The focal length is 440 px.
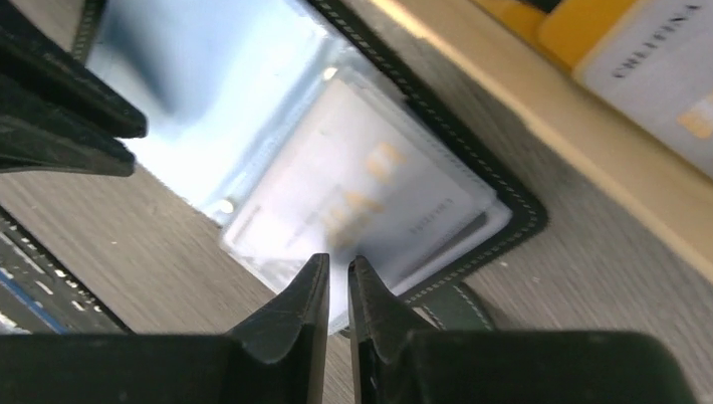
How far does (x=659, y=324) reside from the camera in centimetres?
14.1

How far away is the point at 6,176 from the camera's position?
8.74 inches

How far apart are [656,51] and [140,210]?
0.20 metres

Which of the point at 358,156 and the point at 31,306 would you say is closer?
the point at 358,156

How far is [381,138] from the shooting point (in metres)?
0.12

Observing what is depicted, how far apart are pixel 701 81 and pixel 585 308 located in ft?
0.27

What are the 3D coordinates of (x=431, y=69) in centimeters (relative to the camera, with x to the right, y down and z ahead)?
(2.1, -3.7, 12.3)

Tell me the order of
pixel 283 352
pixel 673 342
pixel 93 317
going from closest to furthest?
1. pixel 283 352
2. pixel 673 342
3. pixel 93 317

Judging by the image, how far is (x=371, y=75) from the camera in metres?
0.12

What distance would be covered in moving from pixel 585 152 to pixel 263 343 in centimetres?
6.7

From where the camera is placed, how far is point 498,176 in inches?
5.11

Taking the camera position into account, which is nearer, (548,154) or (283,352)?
(283,352)

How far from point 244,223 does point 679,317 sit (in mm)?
147

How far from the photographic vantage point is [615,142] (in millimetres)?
95

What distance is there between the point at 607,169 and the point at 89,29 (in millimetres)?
161

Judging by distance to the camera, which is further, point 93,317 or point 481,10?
point 93,317

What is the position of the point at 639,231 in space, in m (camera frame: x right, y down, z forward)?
(0.082, 0.009, 0.127)

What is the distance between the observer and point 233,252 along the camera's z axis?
17.0 centimetres

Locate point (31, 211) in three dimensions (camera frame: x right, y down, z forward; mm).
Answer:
(-178, 5, 231)

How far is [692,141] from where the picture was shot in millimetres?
101

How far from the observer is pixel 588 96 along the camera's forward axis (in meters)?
0.10

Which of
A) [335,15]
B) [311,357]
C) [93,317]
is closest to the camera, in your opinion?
[311,357]

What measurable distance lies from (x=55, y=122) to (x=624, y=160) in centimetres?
14.0
